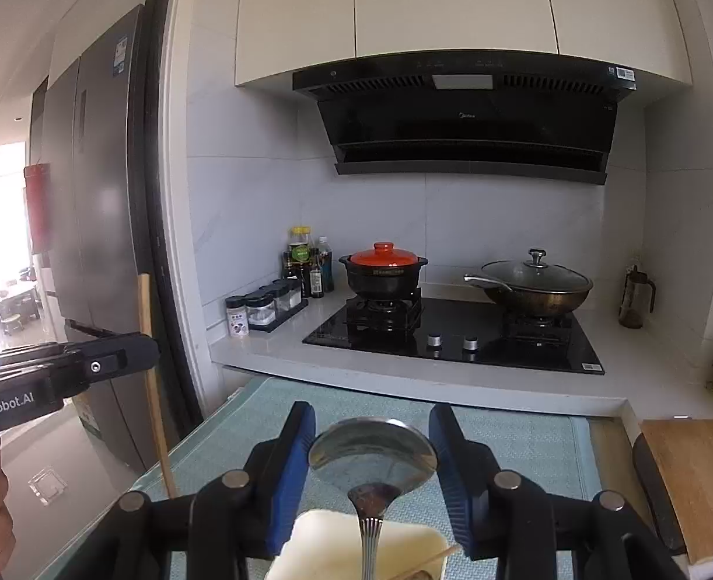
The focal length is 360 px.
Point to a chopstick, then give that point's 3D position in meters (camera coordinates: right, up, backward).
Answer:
(444, 554), at (0.083, -0.250, -0.266)

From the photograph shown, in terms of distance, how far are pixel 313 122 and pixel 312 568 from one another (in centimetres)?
132.9

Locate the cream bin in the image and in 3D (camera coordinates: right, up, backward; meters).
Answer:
(306,571), at (-0.061, -0.316, -0.312)

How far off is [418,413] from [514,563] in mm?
677

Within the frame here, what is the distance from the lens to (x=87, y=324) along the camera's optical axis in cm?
111.5

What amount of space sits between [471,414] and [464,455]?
65.0 cm

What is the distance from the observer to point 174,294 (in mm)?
824

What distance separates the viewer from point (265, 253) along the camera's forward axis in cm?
115.8

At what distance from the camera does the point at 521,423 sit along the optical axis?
621 millimetres

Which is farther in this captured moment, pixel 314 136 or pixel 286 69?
pixel 314 136

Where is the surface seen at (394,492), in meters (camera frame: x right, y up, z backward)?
(0.011, -0.060, -0.094)

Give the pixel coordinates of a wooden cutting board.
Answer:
[708, 483]

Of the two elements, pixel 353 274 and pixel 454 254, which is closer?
pixel 353 274

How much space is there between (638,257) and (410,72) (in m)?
0.940

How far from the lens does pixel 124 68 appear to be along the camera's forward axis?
723mm

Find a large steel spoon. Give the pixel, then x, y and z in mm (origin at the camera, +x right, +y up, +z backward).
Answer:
(372, 455), at (5, -49, -99)

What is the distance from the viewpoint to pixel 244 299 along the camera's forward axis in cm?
95.6

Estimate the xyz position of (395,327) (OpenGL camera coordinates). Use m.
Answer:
(0.104, -0.100, -0.961)

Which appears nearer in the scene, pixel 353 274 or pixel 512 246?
pixel 353 274

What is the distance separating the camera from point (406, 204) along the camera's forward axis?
121.2cm

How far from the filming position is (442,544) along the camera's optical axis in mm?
280
